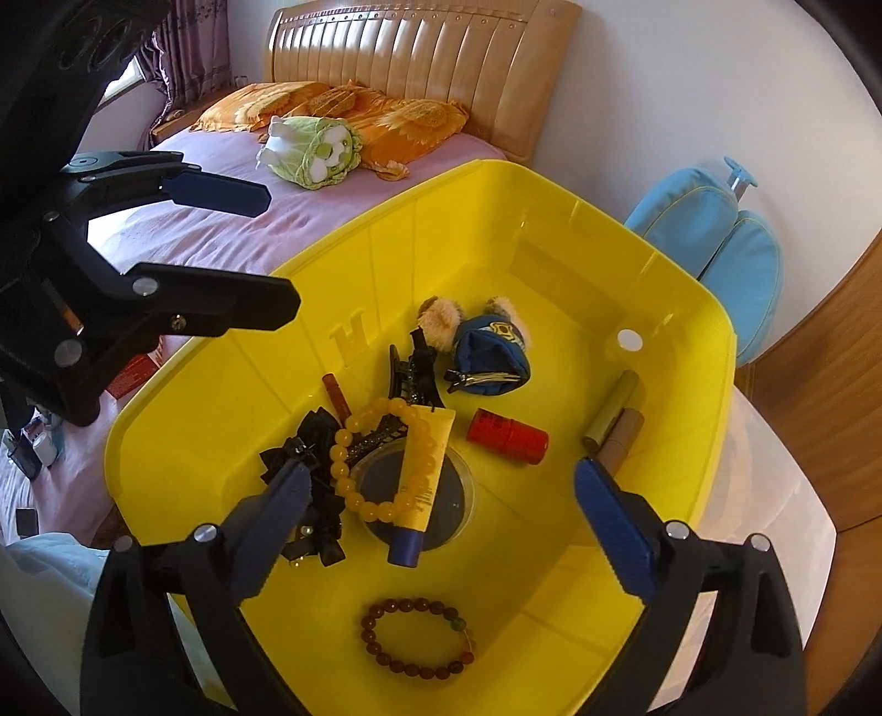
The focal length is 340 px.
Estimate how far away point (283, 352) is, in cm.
18.9
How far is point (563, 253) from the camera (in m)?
0.262
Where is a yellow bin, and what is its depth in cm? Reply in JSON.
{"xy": [531, 580], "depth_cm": 19.3}
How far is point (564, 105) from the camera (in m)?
0.774
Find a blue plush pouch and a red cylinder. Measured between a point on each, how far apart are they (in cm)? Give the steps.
Blue plush pouch: pixel (488, 344), depth ≈ 21.0 cm
Red cylinder: pixel (519, 441), depth ≈ 21.7 cm
Difference across the image ≈ 6.7 cm
Depth difference = 21.7 − 21.0 = 0.7 cm
Total distance = √(difference across the image² + depth difference²) = √(6.7² + 0.7²) = 6.7 cm
